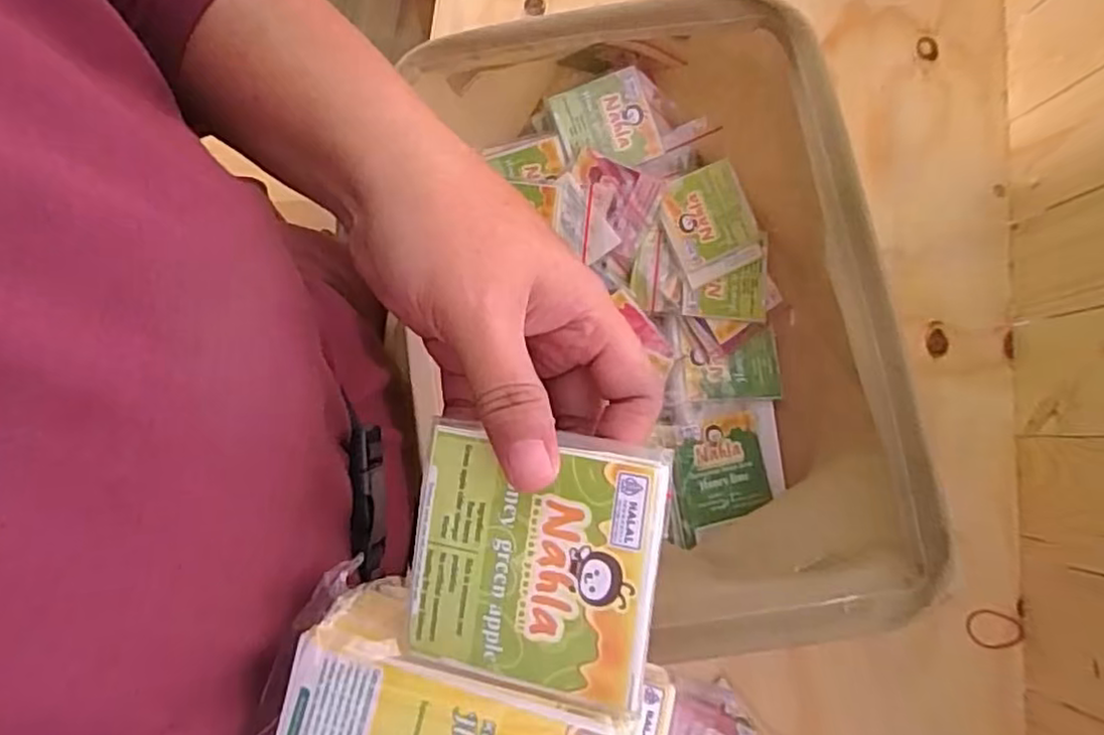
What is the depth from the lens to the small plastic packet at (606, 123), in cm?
48.8
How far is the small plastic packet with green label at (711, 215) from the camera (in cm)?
49.7
